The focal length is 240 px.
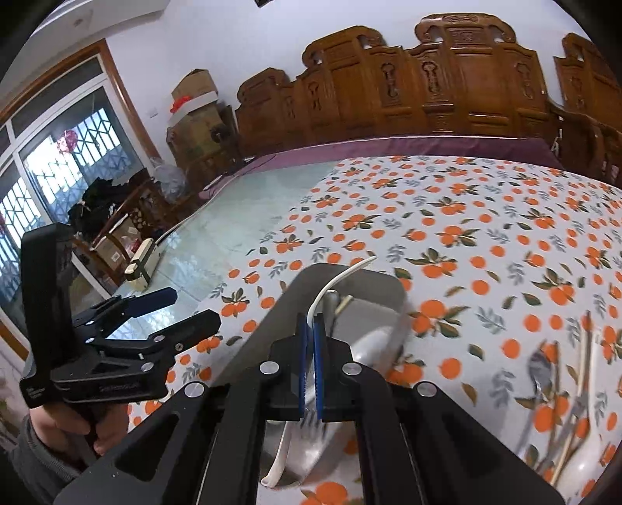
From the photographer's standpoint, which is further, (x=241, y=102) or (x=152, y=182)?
(x=241, y=102)

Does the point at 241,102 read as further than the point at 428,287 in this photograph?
Yes

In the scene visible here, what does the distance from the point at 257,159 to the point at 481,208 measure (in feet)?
5.517

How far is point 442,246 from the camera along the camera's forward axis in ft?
0.934

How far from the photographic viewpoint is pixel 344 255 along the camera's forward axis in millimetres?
339

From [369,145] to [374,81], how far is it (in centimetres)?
39.4

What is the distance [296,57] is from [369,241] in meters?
1.490

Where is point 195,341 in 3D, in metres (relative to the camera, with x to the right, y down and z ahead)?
(-0.074, 0.051, 0.137)

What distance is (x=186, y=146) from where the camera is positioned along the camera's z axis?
1637mm

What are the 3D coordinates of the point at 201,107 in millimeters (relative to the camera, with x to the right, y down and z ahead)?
(-885, -1262, 1509)

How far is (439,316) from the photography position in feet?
0.718

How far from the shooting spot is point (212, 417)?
0.208 feet

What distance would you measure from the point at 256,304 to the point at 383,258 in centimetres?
18.8

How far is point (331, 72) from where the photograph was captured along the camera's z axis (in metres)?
1.049

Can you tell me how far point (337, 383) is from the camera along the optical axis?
0.076 metres

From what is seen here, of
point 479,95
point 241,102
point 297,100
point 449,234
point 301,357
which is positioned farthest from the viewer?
point 241,102

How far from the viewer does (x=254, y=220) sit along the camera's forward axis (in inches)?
22.12
